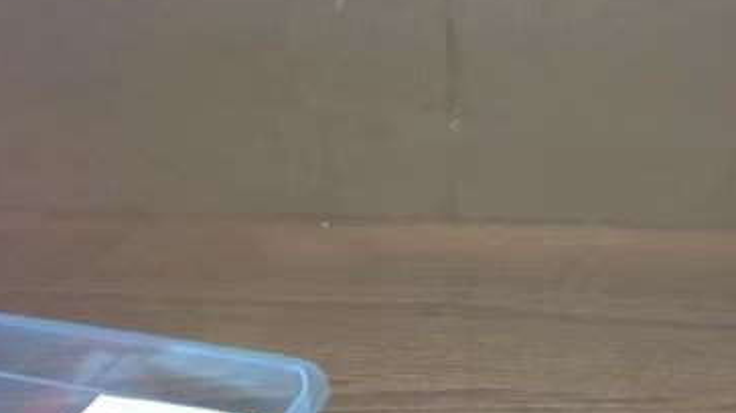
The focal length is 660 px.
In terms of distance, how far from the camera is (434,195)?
2.112 feet

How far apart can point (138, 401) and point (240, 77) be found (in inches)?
16.13

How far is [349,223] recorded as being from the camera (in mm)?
671

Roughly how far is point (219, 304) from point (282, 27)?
0.847 ft

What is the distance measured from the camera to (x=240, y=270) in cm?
59.6

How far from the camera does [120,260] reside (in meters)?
0.640

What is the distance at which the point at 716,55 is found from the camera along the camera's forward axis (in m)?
0.528

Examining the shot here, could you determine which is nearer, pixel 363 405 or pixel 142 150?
pixel 363 405

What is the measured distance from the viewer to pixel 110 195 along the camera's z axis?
0.743 meters

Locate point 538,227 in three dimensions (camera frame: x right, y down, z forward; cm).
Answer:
(16.4, 2.0, 61.6)

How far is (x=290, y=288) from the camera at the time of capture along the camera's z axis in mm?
553

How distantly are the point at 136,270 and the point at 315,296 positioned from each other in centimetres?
18.0

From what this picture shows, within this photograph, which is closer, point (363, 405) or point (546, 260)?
point (363, 405)

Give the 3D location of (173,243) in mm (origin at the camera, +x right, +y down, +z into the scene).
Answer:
(-182, 37, 664)

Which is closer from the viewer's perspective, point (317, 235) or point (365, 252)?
point (365, 252)

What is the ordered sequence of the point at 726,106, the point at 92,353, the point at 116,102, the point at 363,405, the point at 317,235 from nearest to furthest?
the point at 92,353
the point at 363,405
the point at 726,106
the point at 317,235
the point at 116,102

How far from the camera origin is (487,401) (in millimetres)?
388

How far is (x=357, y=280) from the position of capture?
55.6cm

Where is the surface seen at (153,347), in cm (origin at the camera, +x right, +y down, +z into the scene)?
(-9.9, 6.7, 32.4)

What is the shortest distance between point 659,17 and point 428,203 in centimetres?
26.9

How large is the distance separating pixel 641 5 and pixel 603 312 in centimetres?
26.3

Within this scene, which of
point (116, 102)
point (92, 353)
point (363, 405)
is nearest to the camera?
point (92, 353)

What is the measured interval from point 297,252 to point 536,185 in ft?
0.760
